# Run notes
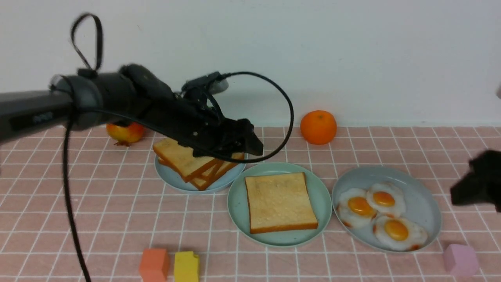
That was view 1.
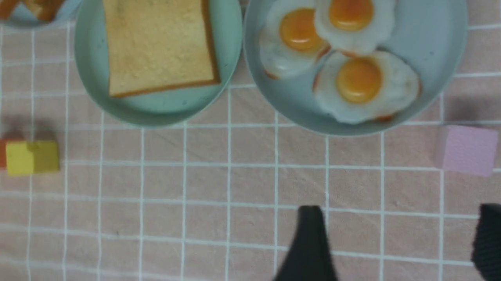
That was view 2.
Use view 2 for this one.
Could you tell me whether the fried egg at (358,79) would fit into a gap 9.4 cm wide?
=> yes
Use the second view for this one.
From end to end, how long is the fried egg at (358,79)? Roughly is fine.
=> 9 cm
